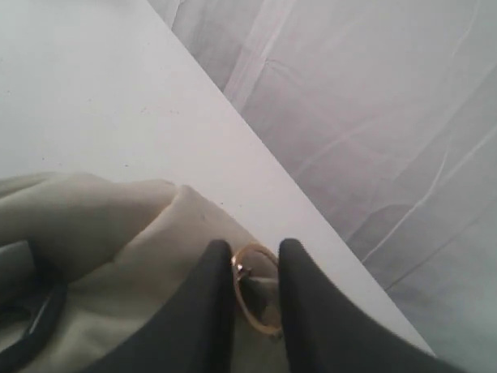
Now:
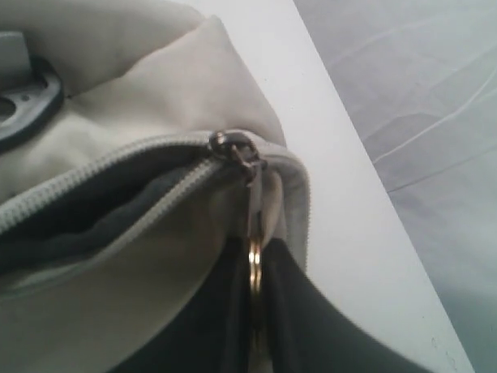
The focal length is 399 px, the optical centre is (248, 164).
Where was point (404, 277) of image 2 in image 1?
out of view
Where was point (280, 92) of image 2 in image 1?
[256, 211]
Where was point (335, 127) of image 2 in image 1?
[316, 234]
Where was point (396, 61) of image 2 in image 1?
[356, 161]
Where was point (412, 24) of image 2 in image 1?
[361, 128]
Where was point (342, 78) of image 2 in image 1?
[312, 184]
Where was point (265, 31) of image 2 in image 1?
[231, 158]
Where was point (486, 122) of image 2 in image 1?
[455, 203]
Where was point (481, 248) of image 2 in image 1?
[492, 330]
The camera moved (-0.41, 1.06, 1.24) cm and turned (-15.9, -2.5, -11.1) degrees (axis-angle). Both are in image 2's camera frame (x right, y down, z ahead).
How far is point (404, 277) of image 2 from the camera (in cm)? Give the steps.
Match in image 1: out of view, so can't triangulate
Depth ≈ 42.7 cm
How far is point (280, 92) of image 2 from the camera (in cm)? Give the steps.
Match in image 1: (256, 211)
Lens distortion: small
Without the rotation = (256, 211) rotated by (15.9, 2.5, 11.1) degrees = (275, 103)
Parallax in y = 103 − 92 = 11 px
Pixels from centre = 103 − 164 = -61 px
Depth = (focal length × move down − pixels from centre × move ahead) ÷ parallax = (399 × 1.06 − (-61) × 1.24) ÷ 11 = (422.94 − (-75.64)) ÷ 11 = 498.58 ÷ 11 = 45.3 cm
